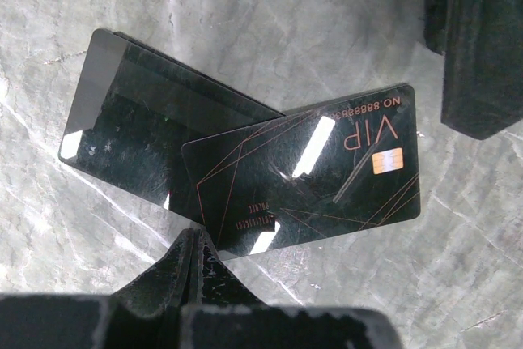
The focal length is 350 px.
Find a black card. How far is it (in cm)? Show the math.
Position in the image: (306, 177)
Edges: (199, 201), (416, 149)
Apparent span = √((416 − 199)² + (201 − 149)²) = 223 px
Physical span ≈ 8.5 cm
Distance from the camera = focal length × physical span / apparent span = 350 × 8.5 / 223 = 13.3 cm
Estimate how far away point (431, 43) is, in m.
0.114
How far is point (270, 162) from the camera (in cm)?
13.5
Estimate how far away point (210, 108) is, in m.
0.129
